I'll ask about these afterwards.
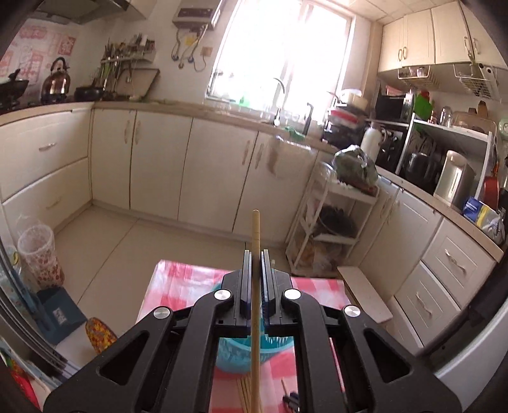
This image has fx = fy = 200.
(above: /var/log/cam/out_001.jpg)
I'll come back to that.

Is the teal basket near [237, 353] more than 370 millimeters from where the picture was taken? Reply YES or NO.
NO
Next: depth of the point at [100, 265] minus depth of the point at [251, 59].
-526 millimeters
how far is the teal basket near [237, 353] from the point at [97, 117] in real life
1410 millimeters
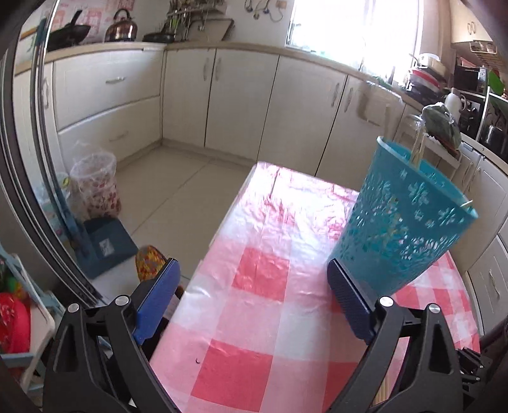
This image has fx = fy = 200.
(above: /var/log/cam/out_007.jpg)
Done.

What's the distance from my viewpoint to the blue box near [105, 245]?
604 millimeters
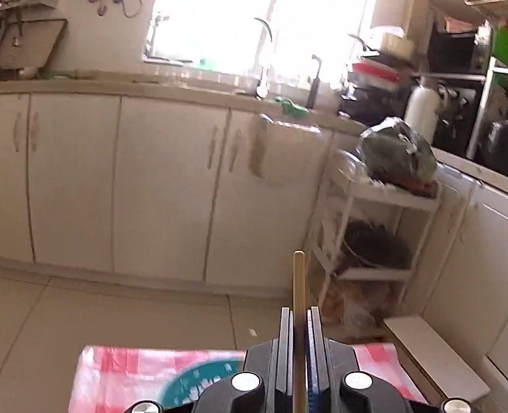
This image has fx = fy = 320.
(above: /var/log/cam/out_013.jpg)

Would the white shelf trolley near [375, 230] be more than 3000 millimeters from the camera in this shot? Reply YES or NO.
NO
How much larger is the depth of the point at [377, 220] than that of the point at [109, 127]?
195 millimeters
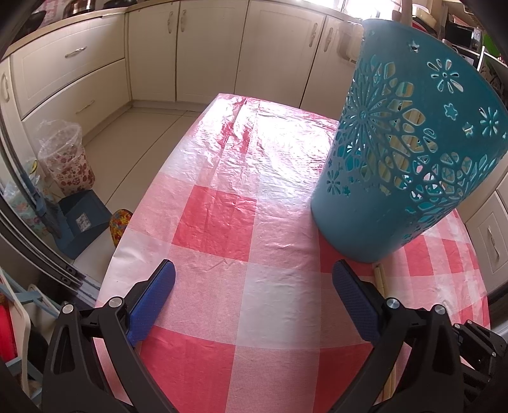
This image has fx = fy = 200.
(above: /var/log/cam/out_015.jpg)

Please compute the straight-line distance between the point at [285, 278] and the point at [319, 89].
1035 millimeters
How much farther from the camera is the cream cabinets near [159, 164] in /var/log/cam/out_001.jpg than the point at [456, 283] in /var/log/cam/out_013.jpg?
175 millimeters
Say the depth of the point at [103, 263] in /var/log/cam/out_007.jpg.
512 millimeters
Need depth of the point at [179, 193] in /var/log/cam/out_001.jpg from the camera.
1149 millimeters
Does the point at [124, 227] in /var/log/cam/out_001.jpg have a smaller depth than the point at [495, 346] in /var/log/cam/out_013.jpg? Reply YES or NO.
NO
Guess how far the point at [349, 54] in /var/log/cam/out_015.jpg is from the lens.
597 millimeters
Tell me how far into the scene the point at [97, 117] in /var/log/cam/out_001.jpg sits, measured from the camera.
867 millimeters
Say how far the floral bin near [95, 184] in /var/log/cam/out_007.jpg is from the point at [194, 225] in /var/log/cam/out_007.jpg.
466 millimeters
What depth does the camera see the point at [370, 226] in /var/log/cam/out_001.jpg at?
1008 millimeters
